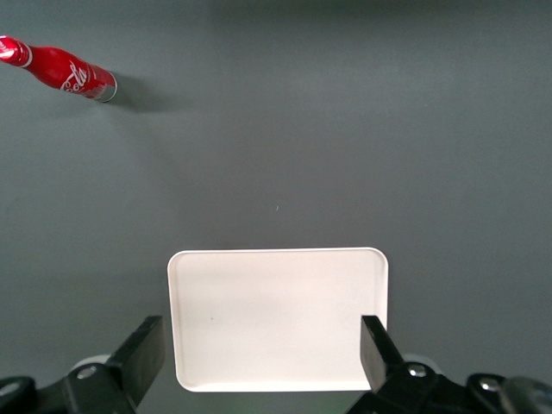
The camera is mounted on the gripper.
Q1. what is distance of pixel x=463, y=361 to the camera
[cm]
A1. That's 56.2 centimetres.

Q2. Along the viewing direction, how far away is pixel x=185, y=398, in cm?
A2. Pixel x=185, y=398 sits about 57.6 centimetres away.

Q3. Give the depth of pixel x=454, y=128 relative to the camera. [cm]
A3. Maybe 50.7 centimetres.

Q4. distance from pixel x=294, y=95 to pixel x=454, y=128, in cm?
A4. Roughly 25.1 centimetres.

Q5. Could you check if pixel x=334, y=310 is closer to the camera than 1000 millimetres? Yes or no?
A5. Yes

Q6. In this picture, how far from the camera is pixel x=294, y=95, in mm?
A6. That's 507 millimetres.

